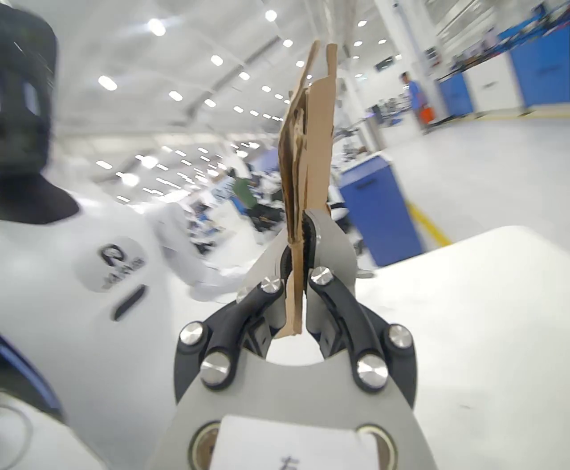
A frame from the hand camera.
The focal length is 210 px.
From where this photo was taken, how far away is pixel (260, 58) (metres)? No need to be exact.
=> 4.9
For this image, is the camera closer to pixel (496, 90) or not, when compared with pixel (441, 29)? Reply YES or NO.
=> YES
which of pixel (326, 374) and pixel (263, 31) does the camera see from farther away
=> pixel (263, 31)
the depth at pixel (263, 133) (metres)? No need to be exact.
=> 6.4
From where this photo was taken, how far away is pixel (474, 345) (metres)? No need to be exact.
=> 0.4
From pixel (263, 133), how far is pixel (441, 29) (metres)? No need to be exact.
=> 5.0
